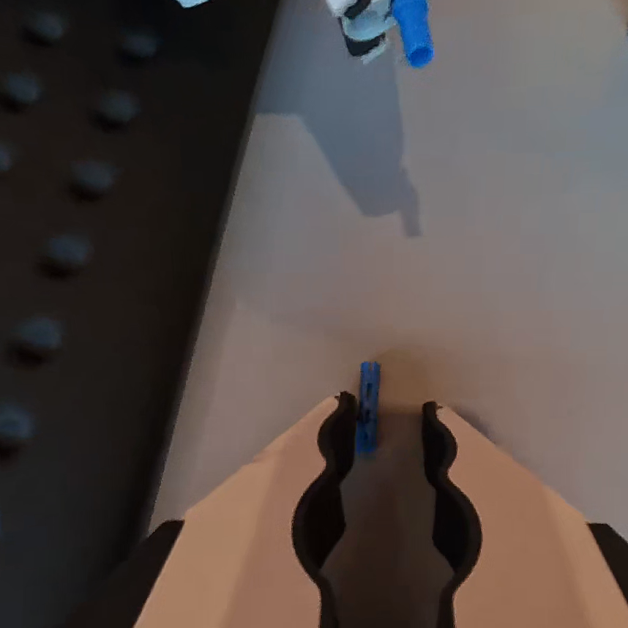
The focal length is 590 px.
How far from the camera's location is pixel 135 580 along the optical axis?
82mm

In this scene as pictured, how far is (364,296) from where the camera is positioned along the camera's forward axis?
171 millimetres

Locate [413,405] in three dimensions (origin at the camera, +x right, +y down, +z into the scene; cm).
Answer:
(2.8, 2.5, 15.3)

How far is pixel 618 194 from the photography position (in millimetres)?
188

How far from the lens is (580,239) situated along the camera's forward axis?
18.0cm

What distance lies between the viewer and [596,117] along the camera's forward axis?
204mm

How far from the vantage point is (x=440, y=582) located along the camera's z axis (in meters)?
0.129

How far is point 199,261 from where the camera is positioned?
0.541ft

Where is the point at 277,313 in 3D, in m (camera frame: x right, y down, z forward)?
(-0.008, 0.002, 0.168)

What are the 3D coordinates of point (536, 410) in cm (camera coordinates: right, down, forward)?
(6.2, 2.7, 15.2)

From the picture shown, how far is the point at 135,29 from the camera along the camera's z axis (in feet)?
0.619

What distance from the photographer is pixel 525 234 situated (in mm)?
181
